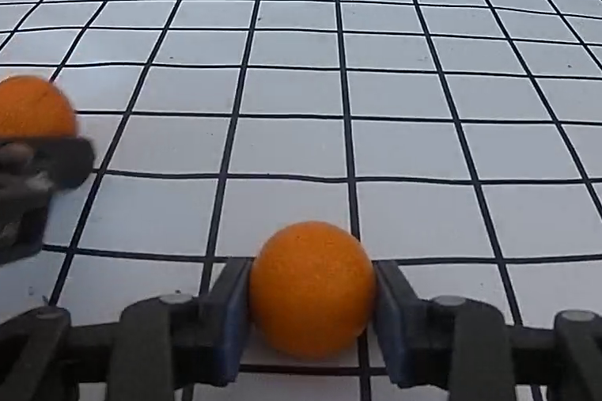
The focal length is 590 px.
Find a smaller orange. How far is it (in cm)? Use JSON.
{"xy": [311, 281], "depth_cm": 12.9}
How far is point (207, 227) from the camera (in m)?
0.197
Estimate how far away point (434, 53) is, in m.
0.299
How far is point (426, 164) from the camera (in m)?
0.227
